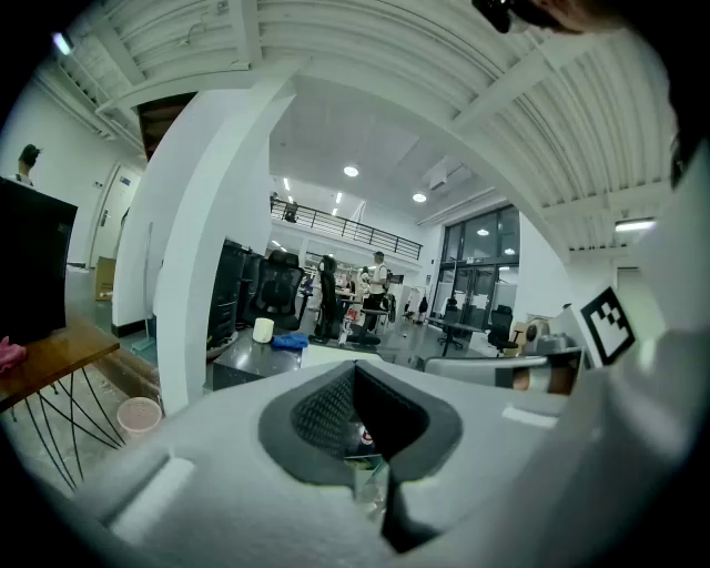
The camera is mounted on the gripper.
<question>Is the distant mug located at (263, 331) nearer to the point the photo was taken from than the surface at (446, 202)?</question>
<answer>yes</answer>
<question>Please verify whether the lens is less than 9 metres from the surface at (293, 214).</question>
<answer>yes</answer>
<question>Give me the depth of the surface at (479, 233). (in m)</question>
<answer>5.09 metres</answer>
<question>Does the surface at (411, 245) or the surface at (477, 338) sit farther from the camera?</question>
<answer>the surface at (411, 245)</answer>
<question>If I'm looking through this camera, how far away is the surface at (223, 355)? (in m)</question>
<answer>0.47 metres</answer>
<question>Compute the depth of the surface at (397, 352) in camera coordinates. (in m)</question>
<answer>2.99 metres</answer>
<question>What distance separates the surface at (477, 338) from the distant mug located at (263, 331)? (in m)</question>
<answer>4.93 metres</answer>
